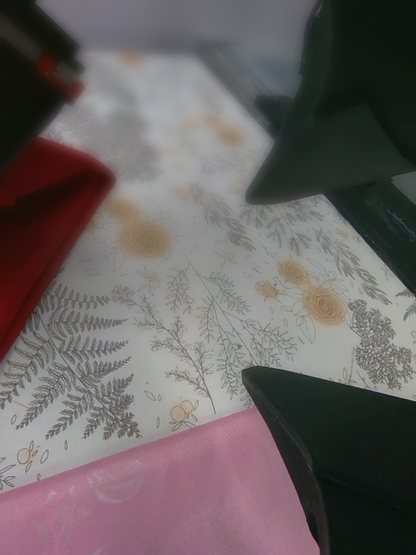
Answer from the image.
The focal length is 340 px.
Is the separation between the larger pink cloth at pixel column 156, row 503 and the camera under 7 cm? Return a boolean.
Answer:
False
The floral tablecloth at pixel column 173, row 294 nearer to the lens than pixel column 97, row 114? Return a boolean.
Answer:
True
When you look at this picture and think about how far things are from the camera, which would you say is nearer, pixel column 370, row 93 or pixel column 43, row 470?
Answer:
Pixel column 370, row 93.
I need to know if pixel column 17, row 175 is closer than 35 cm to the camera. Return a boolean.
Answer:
True
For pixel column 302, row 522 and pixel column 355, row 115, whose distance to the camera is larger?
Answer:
Pixel column 302, row 522.
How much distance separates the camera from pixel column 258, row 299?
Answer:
Approximately 29.5 cm.
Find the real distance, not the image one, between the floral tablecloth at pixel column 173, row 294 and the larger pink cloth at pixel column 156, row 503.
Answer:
Approximately 14.5 cm.
